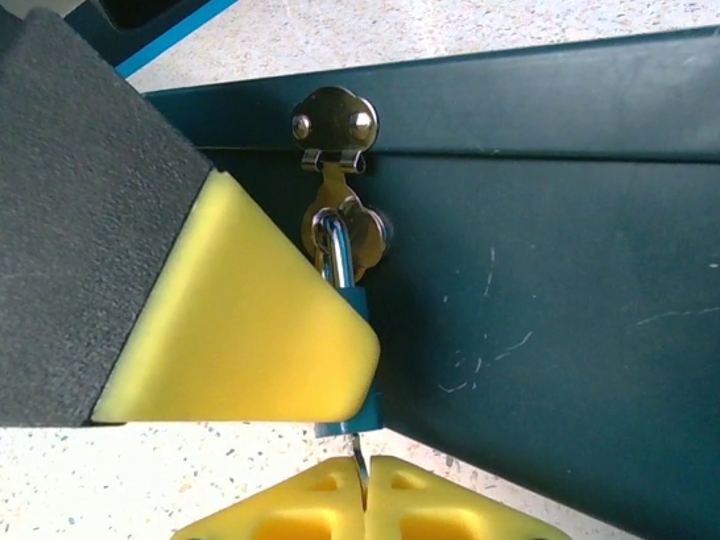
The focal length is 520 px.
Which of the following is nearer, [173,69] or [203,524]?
[203,524]

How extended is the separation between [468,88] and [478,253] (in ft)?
0.089

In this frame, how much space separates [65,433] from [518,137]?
0.275 meters

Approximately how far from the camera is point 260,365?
2.85 inches

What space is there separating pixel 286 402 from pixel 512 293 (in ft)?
0.139

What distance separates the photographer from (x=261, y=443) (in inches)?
8.68

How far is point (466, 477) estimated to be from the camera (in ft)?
0.602

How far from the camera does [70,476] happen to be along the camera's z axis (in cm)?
24.3

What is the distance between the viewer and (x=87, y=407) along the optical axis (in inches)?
2.44

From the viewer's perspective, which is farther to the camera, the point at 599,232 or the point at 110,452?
the point at 110,452

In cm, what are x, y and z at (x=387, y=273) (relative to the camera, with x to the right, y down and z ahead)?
(0.5, 0.1, 10.3)

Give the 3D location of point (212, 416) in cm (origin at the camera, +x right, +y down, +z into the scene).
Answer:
(-2.0, 2.0, 6.9)

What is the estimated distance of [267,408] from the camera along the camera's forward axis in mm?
74

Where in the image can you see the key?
[358, 449]

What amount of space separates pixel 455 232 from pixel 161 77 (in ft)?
1.660

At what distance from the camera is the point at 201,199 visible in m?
0.068

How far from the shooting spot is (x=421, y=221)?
0.313 ft

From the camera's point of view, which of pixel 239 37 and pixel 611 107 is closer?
pixel 611 107
